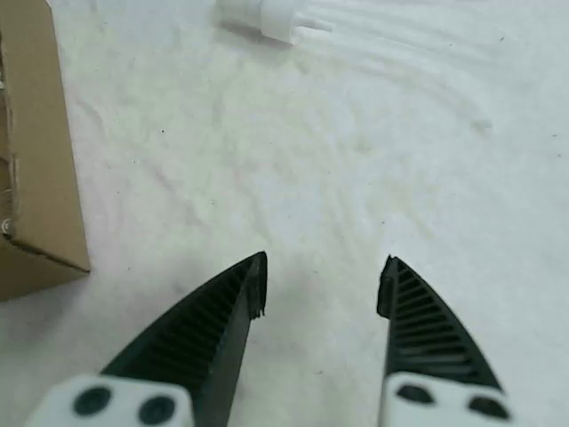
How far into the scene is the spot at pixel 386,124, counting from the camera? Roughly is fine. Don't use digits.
Twenty-four centimetres
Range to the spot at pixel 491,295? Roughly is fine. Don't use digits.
Twenty centimetres
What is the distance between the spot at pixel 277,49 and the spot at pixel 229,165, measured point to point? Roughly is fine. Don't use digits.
Nine centimetres
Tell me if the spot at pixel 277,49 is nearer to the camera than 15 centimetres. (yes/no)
No
